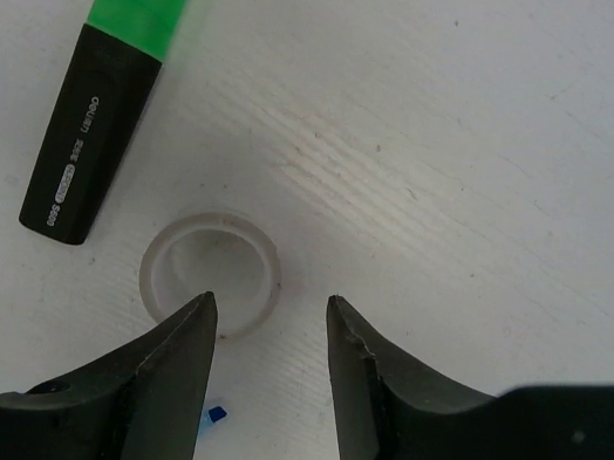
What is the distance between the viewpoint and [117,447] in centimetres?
6.3

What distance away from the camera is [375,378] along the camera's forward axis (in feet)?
0.27

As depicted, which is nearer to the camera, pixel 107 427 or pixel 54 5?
pixel 107 427

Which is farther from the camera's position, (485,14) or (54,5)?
(485,14)

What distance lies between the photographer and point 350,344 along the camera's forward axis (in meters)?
0.10

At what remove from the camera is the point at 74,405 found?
0.06 metres

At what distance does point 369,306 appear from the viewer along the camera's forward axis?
0.630 ft

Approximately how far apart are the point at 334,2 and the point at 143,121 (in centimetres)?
8.3

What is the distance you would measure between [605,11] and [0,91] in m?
0.23

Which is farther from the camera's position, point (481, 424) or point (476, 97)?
point (476, 97)

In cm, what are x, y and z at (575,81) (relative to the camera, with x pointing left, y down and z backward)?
(-10.8, -6.0, -19.0)

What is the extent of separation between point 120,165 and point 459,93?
134 millimetres

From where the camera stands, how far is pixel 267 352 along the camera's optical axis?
189 millimetres

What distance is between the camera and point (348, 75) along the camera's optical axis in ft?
0.58

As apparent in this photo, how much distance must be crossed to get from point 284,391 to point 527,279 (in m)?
0.12

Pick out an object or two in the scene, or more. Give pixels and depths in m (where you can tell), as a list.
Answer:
- white tape ring [210,275]
- green-capped highlighter [108,115]: 0.155 m

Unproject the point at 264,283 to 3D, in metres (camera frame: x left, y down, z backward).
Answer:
(0.017, 0.022, -0.185)

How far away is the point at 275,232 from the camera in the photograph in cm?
18.2
